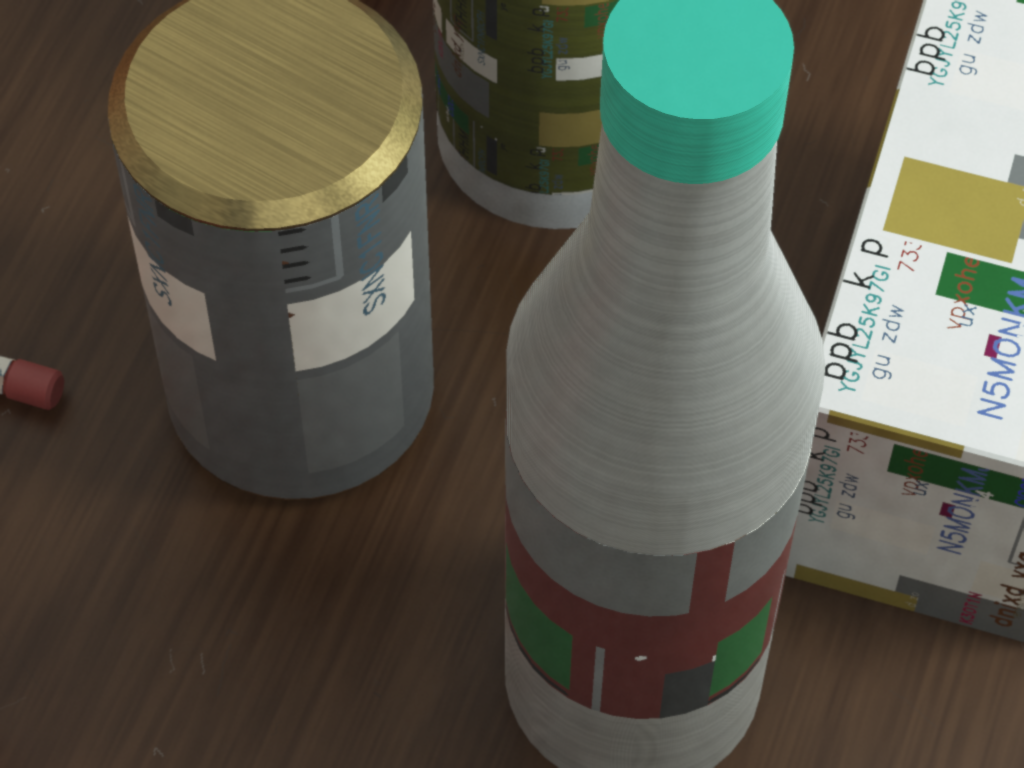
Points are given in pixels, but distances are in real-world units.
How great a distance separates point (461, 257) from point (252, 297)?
126mm

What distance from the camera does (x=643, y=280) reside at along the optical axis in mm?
438

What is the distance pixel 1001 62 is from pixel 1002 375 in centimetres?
8.6

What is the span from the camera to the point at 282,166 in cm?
52.8

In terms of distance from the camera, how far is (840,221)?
0.671 metres

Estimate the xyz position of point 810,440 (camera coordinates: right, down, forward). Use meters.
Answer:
(0.057, 0.011, 0.490)

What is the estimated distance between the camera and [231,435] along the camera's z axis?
0.601m

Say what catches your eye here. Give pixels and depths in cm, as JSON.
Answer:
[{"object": "bottle", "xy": [661, 407], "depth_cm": 45.7}]

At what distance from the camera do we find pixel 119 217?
2.200 feet

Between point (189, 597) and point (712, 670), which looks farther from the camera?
point (189, 597)

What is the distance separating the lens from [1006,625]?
0.603 meters

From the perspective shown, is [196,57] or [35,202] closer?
[196,57]

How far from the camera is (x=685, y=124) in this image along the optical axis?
40.0cm

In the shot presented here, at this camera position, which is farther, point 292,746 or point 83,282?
point 83,282

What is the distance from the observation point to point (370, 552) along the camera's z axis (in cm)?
61.9

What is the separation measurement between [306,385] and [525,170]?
102 mm

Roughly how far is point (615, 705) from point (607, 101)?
0.179m

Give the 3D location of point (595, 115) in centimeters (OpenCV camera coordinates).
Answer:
(2.0, -6.6, 63.0)
